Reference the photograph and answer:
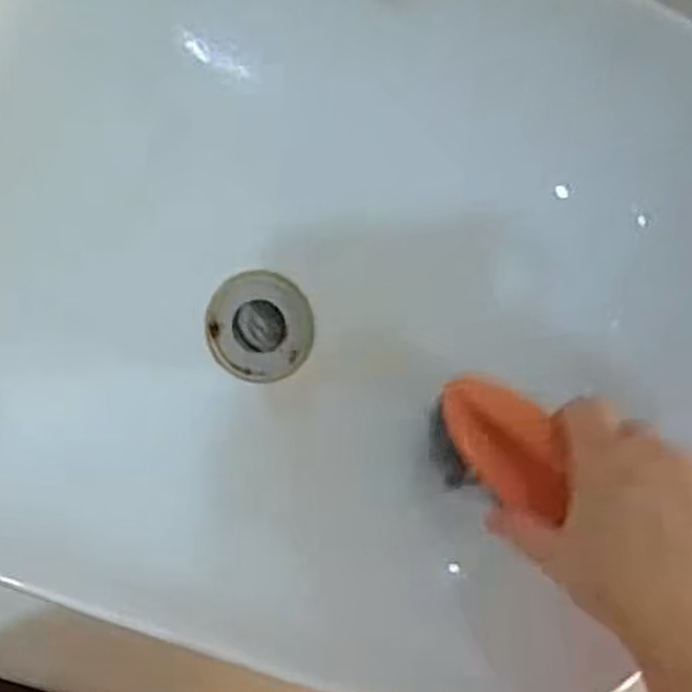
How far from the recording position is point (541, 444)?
0.448 metres

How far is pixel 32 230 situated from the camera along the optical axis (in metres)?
0.456

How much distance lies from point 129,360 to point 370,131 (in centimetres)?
19.3

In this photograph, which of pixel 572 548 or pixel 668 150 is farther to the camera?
pixel 668 150

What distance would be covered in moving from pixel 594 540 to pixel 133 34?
353 millimetres

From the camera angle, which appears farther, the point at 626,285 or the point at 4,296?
the point at 626,285

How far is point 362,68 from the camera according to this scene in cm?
51.6

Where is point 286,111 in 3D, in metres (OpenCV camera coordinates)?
(-0.041, -0.129, 0.515)

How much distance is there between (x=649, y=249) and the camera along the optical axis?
50.5cm

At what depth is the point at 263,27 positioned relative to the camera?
1.639ft

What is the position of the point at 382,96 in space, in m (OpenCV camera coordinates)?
(0.013, -0.135, 0.521)

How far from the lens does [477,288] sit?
0.535 metres

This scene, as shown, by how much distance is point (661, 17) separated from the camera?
48.7 cm

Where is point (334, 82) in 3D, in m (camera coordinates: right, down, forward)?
(-0.014, -0.143, 0.516)

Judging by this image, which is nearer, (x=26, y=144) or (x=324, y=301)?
(x=26, y=144)

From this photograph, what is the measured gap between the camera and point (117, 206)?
1.593ft

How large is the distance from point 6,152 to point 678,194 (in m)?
0.354

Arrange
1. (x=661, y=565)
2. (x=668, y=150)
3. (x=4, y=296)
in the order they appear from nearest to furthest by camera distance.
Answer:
(x=661, y=565), (x=4, y=296), (x=668, y=150)

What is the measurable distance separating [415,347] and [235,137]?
0.541 ft

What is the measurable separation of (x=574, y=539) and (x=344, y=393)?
18.1 centimetres

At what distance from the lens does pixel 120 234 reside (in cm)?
48.9

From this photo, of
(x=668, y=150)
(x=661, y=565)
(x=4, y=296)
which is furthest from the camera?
(x=668, y=150)

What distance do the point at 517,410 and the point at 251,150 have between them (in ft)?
0.708
